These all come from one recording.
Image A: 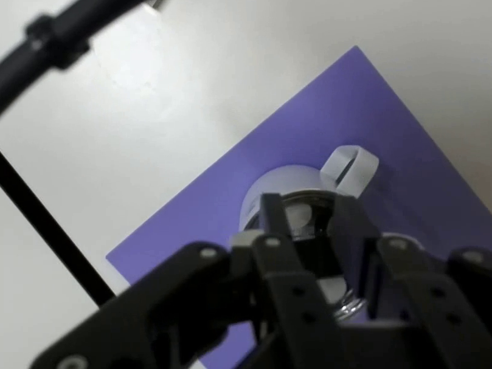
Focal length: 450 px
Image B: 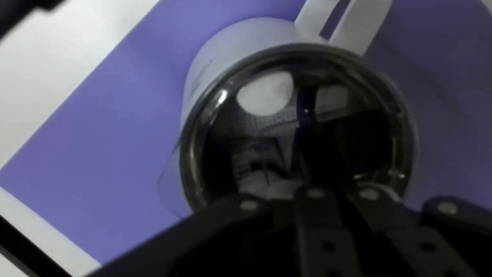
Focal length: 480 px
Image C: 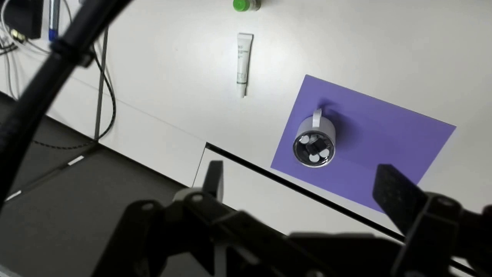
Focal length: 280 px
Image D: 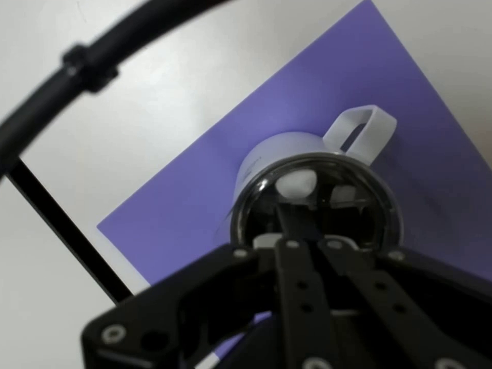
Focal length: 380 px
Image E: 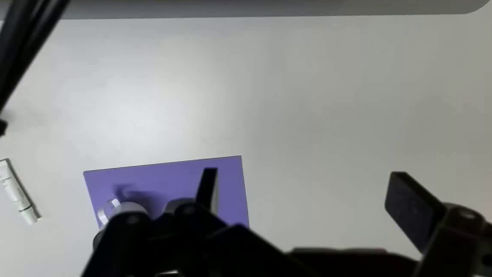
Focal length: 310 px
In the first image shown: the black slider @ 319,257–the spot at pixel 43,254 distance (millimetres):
234
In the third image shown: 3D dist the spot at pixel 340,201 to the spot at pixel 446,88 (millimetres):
348
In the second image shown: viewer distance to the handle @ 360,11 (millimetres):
172
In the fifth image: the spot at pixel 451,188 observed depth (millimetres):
718
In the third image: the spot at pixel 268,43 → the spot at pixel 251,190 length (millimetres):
396
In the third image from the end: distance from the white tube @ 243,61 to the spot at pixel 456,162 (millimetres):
514
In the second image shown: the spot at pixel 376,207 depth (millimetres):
124
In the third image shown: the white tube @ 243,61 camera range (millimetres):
646
